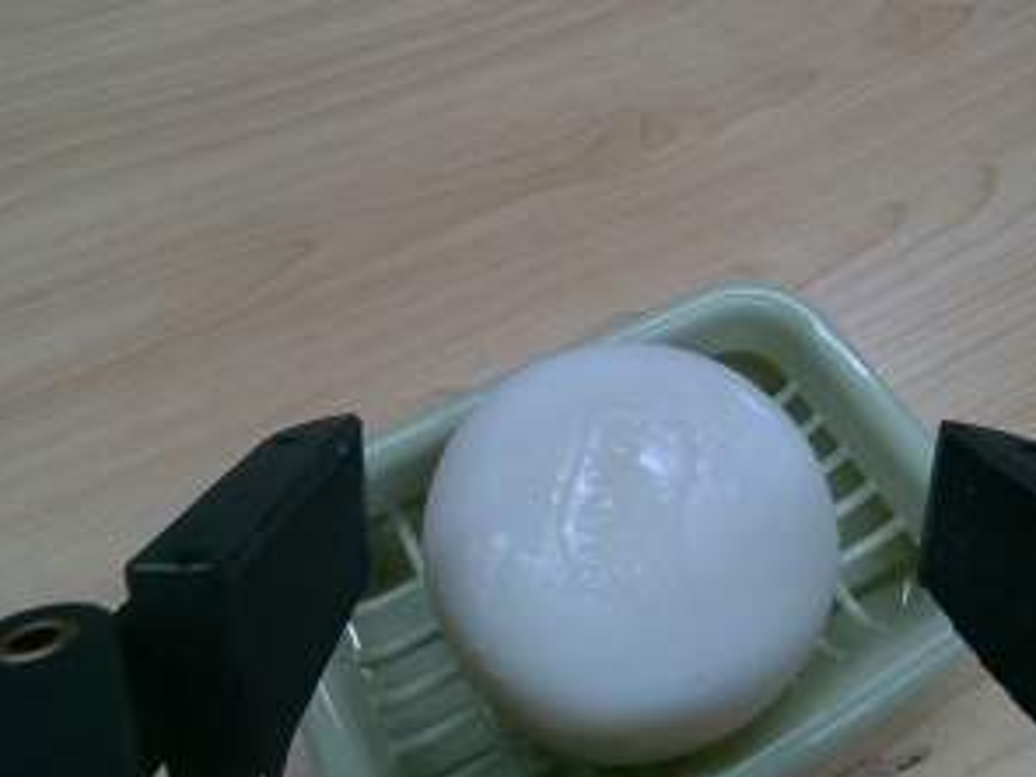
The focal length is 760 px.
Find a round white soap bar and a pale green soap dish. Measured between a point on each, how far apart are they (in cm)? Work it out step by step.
Round white soap bar: at (628, 547), depth ≈ 11.1 cm
Pale green soap dish: at (428, 768), depth ≈ 12.9 cm
Gap in the image plane ≈ 5.2 cm
Depth gap = 12.9 - 11.1 = 1.8 cm
Straight-line distance = √(gap in the image plane² + depth gap²) = √(5.2² + 1.8²) = 5.5 cm
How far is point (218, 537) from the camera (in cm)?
6.9
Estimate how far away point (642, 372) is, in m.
0.125
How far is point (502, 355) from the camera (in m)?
0.189
